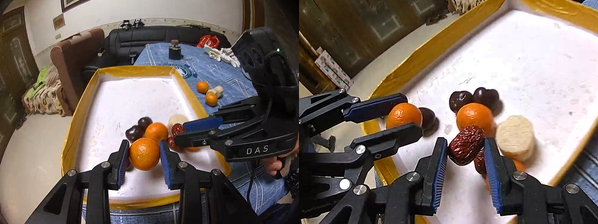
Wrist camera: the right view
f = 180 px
the red date at x=465, y=144 maximum length: 3.0 centimeters
point-to-point distance the pale round slice at x=515, y=138–the red date at x=465, y=144: 4.2 centimeters
the pale round slice at x=515, y=138 observed depth: 13.0 centimeters
the red date at x=465, y=144 grasp width: 1.9 centimeters
